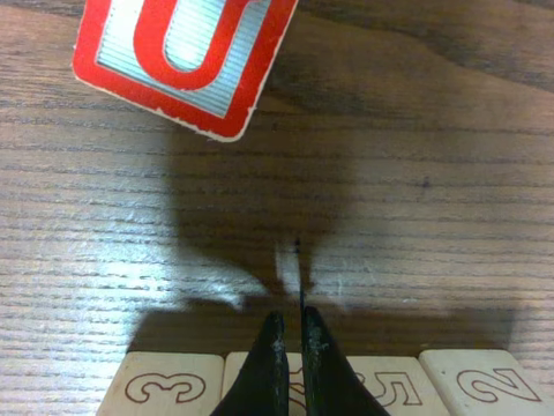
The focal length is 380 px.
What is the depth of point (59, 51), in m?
0.086
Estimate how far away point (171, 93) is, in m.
0.062
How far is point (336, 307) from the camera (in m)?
0.111
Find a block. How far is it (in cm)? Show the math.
Pixel: (164, 383)
Edge pixels: (111, 384), (221, 384)
Span in the image = 221 - 111 = 110 px
Actual span ≈ 2.9 cm
Distance = focal length · actual span / span in the image = 380 · 2.9 / 110 = 10.0 cm
